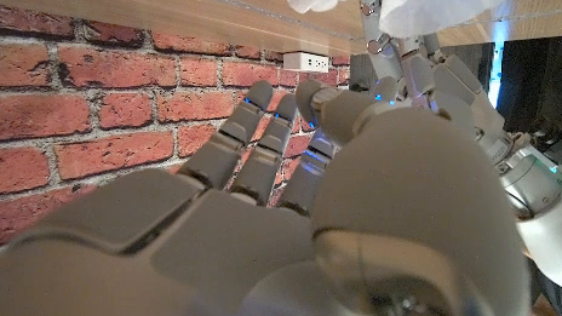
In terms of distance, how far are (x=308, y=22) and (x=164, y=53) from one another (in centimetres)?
29.5

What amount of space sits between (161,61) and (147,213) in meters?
0.549

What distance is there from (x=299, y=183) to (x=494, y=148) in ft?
0.727

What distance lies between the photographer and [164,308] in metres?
0.054

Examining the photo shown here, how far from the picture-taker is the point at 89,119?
47.6 cm

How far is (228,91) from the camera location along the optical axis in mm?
661

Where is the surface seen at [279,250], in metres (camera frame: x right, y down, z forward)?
(0.000, 0.020, 0.065)

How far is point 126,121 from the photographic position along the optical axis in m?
0.516

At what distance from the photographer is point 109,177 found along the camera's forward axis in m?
0.509

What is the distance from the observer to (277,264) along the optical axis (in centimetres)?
6.2

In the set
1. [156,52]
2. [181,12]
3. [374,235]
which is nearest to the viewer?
[374,235]

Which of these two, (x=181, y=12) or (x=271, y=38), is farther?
(x=271, y=38)

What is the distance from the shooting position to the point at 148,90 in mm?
533

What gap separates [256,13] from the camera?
39.3cm

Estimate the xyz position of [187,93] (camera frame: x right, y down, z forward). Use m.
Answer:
(-0.195, -0.127, 0.588)

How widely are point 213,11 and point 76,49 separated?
23.5 cm

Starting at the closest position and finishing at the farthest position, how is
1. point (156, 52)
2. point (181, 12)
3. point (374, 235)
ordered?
point (374, 235), point (181, 12), point (156, 52)

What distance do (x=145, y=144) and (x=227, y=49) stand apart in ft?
0.889

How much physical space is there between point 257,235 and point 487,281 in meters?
0.047

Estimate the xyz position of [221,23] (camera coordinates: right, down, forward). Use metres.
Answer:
(-0.099, -0.212, 0.459)

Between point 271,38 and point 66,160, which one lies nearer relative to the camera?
point 66,160

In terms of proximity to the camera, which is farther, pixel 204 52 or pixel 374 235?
pixel 204 52

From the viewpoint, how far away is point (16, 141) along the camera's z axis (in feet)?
1.391
